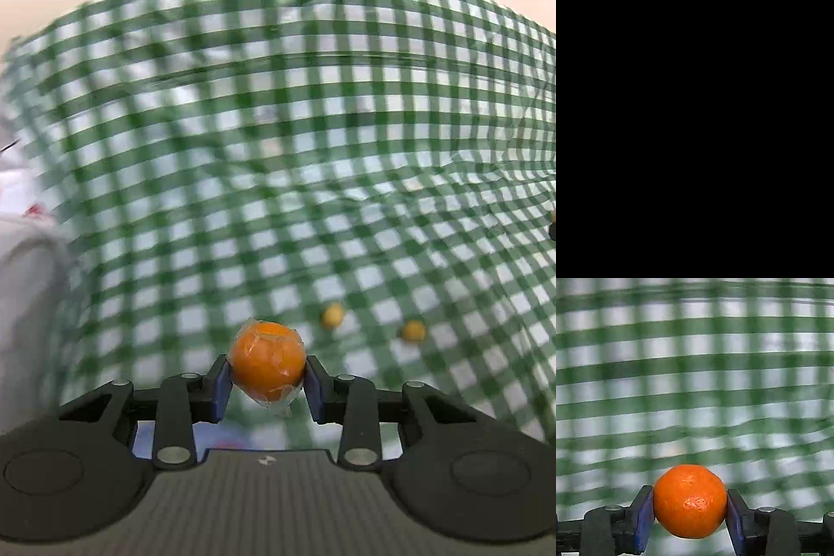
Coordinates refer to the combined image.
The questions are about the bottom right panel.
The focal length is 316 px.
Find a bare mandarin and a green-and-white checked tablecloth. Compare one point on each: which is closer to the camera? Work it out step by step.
Bare mandarin: pixel (690, 501), depth: about 12.5 cm
Green-and-white checked tablecloth: pixel (693, 328), depth: about 48.3 cm
Comparison: 12.5 < 48.3
Answer: bare mandarin
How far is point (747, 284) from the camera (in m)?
0.468
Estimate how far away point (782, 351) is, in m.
0.492
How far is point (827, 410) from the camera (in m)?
0.506
